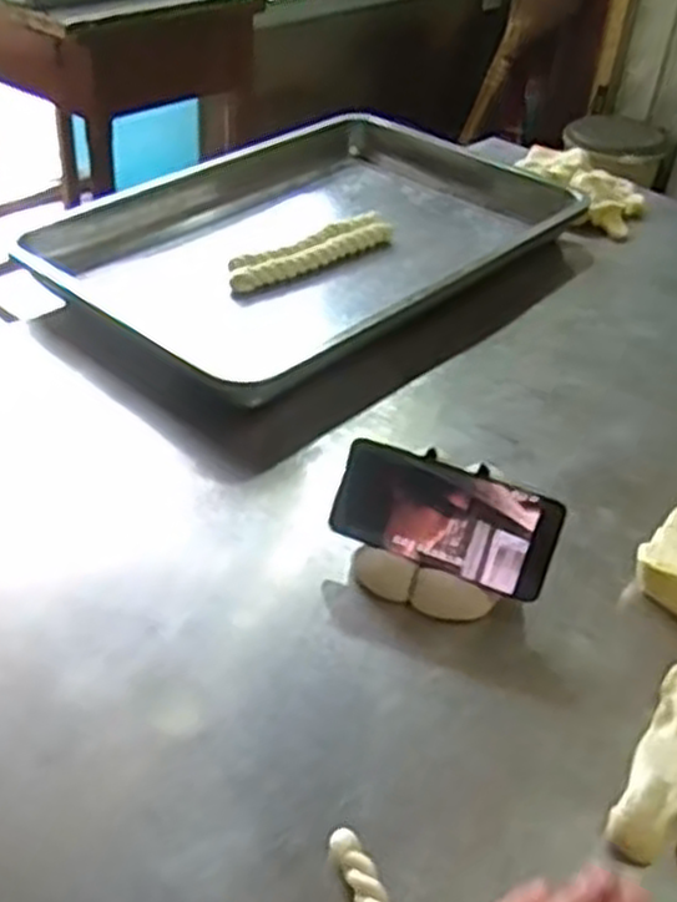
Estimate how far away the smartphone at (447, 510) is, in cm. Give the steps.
Edge pixels: (341, 479), (554, 552)
Actual span across the line of sight ~ 16.5 cm
Span in the image = sqrt((554 - 341)**2 + (552 - 479)**2) = 225 px
Focal length ~ 920 px
Depth = focal length * actual span / span in the image = 920 * 16.5 / 225 = 67.5 cm
